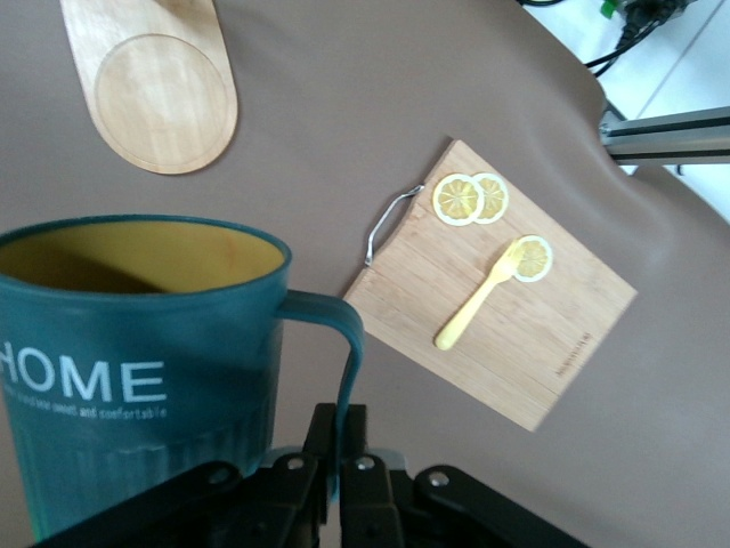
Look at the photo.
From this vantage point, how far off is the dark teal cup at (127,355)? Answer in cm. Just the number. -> 10.0
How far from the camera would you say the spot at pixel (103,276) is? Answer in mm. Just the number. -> 154
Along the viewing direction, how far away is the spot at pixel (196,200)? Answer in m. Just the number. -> 0.461
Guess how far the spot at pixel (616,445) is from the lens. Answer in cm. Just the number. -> 66.5
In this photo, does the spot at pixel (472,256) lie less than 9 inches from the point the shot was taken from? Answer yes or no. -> No
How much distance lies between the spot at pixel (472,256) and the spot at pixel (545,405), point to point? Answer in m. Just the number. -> 0.245
